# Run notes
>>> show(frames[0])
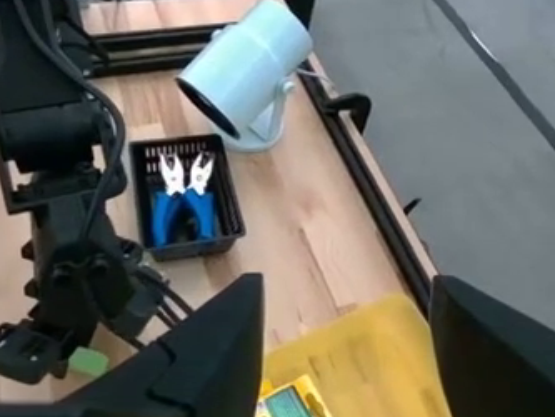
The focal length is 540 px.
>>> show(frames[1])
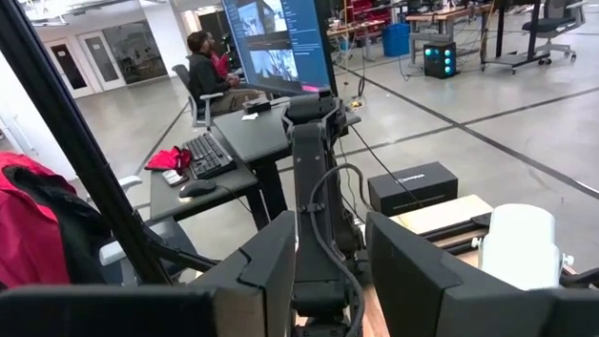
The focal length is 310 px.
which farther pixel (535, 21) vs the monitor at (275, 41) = pixel (535, 21)
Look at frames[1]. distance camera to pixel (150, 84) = 18.7ft
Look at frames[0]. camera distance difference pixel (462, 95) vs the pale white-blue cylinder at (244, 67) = 5.2ft
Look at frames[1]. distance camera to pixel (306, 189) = 1.3ft
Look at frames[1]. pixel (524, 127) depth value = 9.3ft
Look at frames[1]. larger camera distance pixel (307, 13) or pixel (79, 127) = pixel (307, 13)
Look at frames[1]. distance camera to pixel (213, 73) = 9.9ft
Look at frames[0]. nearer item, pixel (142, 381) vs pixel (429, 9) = pixel (142, 381)
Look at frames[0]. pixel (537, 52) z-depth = 8.2ft
